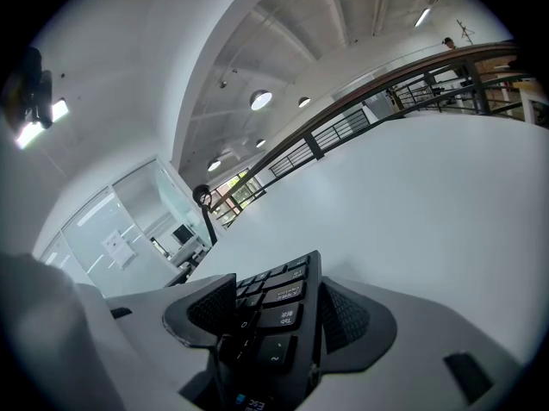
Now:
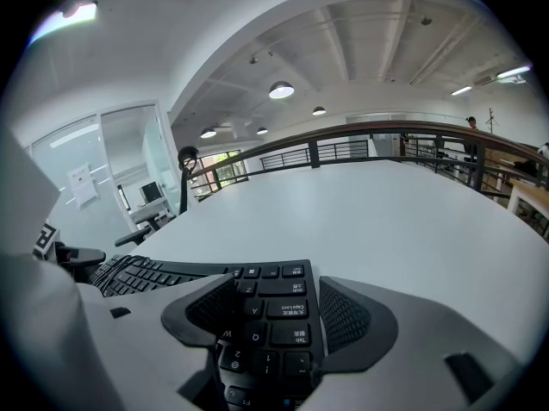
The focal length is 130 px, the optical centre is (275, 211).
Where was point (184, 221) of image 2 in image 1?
[217, 251]
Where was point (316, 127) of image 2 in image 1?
[308, 117]
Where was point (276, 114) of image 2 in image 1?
[266, 122]
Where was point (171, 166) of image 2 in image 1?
[192, 206]
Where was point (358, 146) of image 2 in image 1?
[355, 117]
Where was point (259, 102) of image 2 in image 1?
[247, 118]
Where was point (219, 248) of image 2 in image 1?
[252, 268]
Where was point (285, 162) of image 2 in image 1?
[293, 162]
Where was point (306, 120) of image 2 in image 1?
[296, 115]
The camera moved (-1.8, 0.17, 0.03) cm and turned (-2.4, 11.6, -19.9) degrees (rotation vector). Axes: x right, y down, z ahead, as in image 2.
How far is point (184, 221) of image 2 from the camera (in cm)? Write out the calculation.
In image 1: (217, 251)
Lens distortion: too large to triangulate
Estimated depth: about 37.9 cm
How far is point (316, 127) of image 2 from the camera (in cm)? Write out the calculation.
In image 1: (308, 117)
Lens distortion: too large to triangulate
Estimated depth: about 496.9 cm
